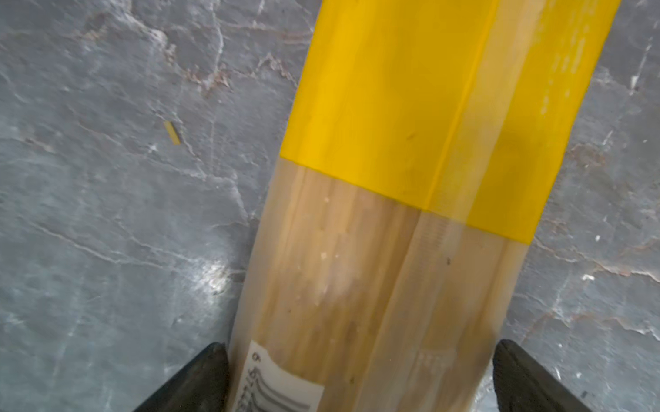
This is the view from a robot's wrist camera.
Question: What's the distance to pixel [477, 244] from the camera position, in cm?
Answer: 7.5

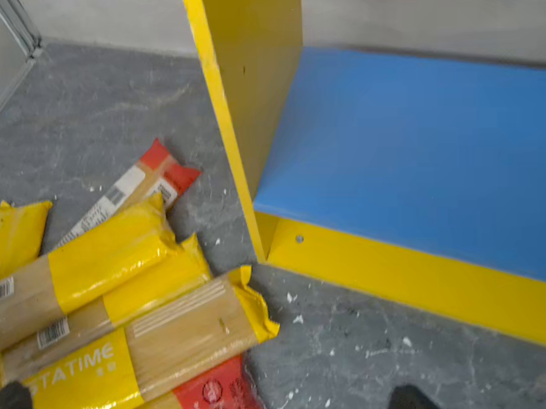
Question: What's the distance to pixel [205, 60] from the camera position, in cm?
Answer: 24.7

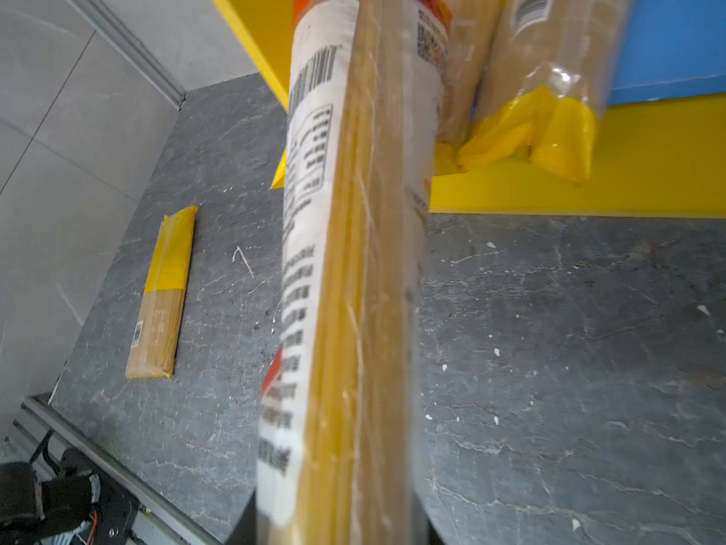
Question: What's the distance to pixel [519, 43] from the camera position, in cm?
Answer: 18.2

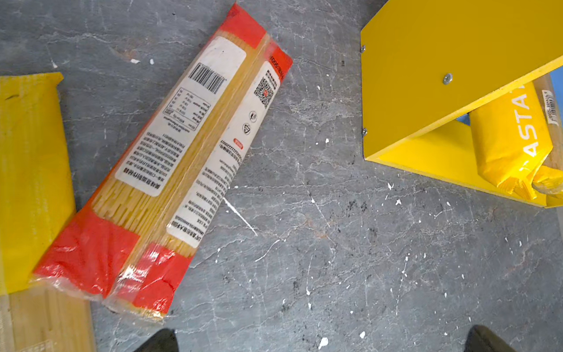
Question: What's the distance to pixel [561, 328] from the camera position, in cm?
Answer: 48.7

